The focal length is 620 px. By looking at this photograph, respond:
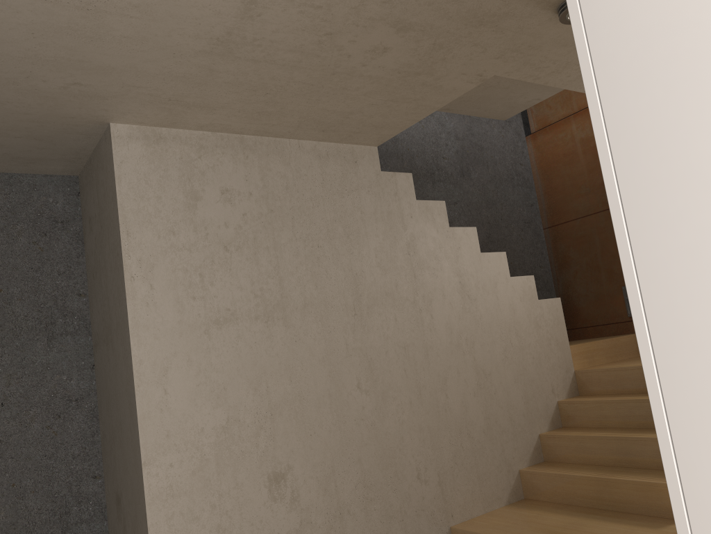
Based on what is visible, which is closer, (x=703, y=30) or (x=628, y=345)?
(x=703, y=30)

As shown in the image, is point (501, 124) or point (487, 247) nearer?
point (487, 247)

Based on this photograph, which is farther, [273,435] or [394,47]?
[273,435]

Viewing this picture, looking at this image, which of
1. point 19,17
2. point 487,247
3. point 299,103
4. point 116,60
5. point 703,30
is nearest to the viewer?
point 703,30

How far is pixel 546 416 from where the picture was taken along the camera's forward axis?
13.9 feet

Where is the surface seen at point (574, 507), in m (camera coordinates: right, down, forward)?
(1.29, 1.41, 3.62)

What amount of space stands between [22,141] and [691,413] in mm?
3121

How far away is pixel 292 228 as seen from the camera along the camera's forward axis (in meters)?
3.40

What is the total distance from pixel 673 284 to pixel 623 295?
476 cm

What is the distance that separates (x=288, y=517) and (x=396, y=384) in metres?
0.95

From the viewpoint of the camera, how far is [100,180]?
3.16 meters

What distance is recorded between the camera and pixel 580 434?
3935 mm

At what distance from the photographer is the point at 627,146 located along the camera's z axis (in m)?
0.90

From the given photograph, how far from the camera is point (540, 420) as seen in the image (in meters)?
4.19

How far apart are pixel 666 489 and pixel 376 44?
2649 mm

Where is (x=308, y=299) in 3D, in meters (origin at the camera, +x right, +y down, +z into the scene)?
(-0.26, 0.18, 3.37)

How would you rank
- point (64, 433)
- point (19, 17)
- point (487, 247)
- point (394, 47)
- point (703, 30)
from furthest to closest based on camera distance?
point (487, 247) → point (64, 433) → point (394, 47) → point (19, 17) → point (703, 30)

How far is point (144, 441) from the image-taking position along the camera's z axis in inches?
108

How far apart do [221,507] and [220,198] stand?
151 cm

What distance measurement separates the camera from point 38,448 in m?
3.21

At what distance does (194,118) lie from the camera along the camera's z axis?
9.98ft

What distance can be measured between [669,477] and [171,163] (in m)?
2.72

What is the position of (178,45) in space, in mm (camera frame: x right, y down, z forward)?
(-679, -847, 2358)
